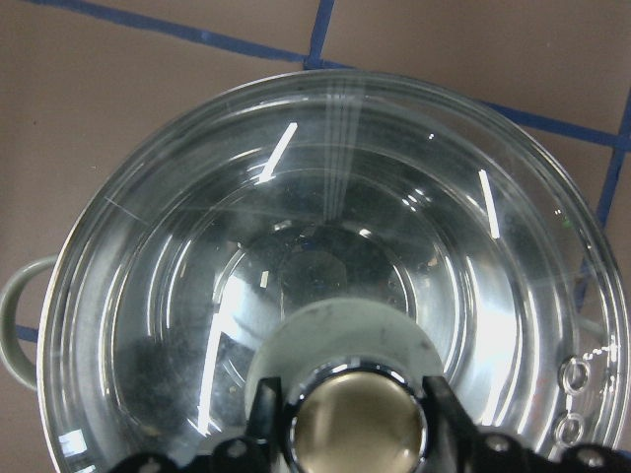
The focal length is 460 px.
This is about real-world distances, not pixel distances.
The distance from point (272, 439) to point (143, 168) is 0.119 meters.
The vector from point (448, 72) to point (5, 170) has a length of 0.329 meters.
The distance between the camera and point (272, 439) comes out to 0.126 meters.
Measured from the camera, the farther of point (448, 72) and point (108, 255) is point (448, 72).
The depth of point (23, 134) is 0.327 meters.
